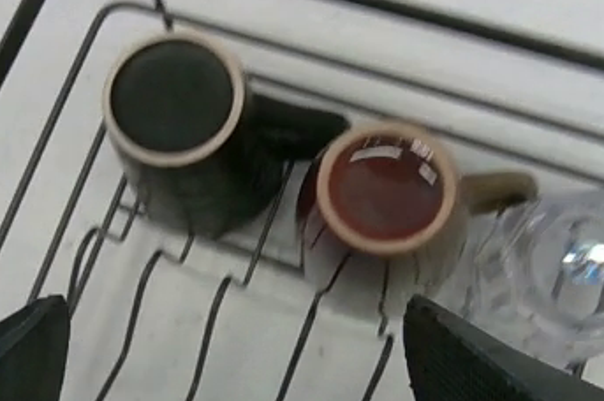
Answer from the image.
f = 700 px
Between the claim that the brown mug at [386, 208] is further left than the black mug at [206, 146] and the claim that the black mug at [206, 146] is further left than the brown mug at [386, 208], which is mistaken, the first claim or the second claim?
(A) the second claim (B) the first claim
(B) the first claim
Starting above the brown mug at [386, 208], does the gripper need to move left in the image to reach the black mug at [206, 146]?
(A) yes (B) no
(A) yes
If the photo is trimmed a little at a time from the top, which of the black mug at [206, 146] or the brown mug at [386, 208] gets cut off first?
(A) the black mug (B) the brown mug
(A) the black mug
